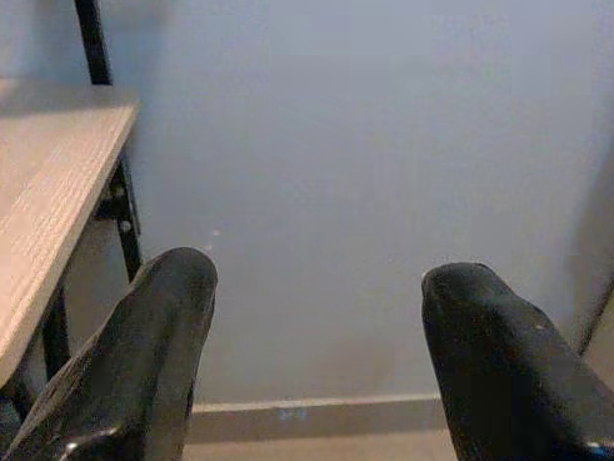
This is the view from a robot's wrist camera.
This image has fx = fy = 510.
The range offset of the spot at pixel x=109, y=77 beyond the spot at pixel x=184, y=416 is 0.463m.
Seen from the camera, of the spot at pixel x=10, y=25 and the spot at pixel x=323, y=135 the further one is the spot at pixel x=323, y=135.
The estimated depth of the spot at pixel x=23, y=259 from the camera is 0.280m.
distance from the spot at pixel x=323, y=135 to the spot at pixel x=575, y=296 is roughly 0.529m
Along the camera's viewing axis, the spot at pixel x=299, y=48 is 0.578m out.
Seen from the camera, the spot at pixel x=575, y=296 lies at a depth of 0.863m.
